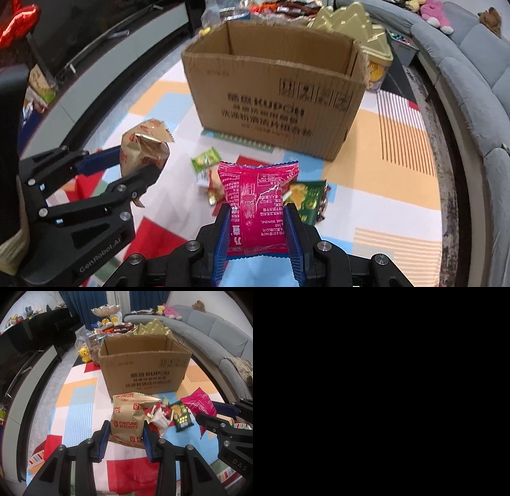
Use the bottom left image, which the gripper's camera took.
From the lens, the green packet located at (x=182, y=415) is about 9 inches away.
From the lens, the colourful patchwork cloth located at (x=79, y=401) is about 12 inches away.
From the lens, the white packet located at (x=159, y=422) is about 8 inches away.
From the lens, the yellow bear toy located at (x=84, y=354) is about 17 inches away.
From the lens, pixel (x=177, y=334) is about 43 inches away.
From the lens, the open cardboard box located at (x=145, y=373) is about 9 inches away.
